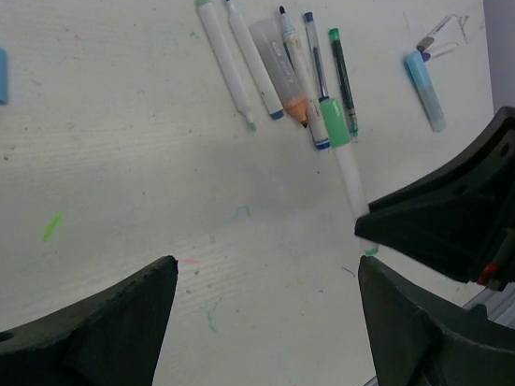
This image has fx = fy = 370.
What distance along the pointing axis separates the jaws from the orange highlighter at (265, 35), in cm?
The orange highlighter at (265, 35): 23.7 centimeters.
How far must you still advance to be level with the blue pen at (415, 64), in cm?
Estimated 35.6 centimeters.
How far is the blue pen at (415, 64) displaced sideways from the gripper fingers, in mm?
Around 172 millimeters right.
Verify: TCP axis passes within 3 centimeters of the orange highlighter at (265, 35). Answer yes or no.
Yes.
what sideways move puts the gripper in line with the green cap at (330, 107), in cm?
Best guess: 3.5 centimeters right.
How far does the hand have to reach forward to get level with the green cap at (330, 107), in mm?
The green cap at (330, 107) is 119 millimeters ahead.
